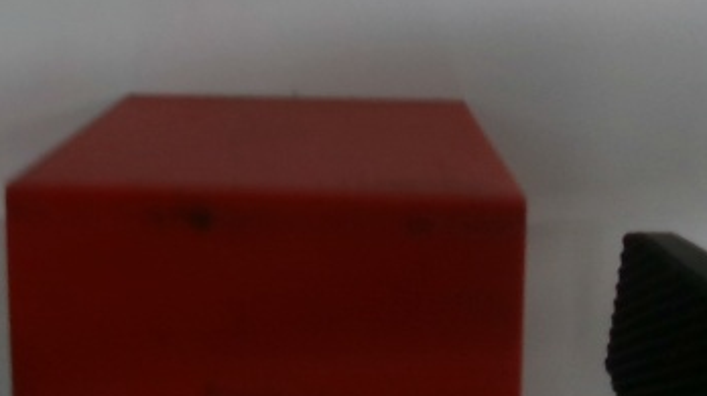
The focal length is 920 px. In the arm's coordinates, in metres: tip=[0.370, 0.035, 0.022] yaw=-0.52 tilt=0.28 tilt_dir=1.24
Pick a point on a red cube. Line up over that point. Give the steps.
Red cube: at (267, 254)
Going straight down, the gripper lands at: (298, 313)
Gap right in the image ≈ -0.003 m
Gap up in the image ≈ 0.014 m
Image right, in the arm's axes = (cos(yaw), sin(yaw)) = (cos(-0.52), sin(-0.52)) = (0.868, -0.497)
Image up, in the arm's axes = (-sin(yaw), cos(yaw)) = (0.497, 0.868)
Move = gap right × image right + gap up × image up = -0.003 × (0.868, -0.497) + 0.014 × (0.497, 0.868) = (0.004, 0.014) m
New position = tip + move = (0.370, 0.035) + (0.004, 0.014) = (0.374, 0.049) m
Length of the move = √(0.004² + 0.014²) = 0.015 m
Lined up to begin with (within 0.02 m)? 0.015 < 0.02, so yes
